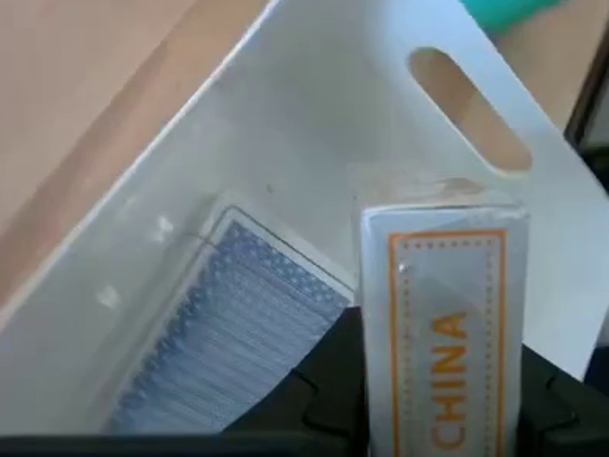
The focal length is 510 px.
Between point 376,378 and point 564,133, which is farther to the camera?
point 564,133

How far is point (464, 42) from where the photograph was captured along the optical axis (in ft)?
0.46

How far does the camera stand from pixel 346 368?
0.246ft

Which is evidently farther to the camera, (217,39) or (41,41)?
(217,39)

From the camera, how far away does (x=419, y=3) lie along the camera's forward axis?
136mm

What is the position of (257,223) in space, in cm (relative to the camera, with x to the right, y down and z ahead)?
(-1.5, -0.1, 17.0)

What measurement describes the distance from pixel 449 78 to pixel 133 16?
14.3cm

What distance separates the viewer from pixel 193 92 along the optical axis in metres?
0.18

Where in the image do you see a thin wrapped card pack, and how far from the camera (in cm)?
(446, 350), 6.0 cm

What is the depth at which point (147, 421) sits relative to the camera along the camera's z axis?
0.487 feet

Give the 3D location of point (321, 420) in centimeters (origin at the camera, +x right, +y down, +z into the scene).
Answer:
(0.2, 2.3, 6.0)

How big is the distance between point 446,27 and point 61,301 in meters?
0.13

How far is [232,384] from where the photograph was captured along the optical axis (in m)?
0.16

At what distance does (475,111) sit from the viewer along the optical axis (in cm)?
24.8

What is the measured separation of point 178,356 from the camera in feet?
0.51

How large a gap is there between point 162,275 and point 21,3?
9.2cm

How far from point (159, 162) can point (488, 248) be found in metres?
0.12

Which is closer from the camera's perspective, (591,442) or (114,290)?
(591,442)
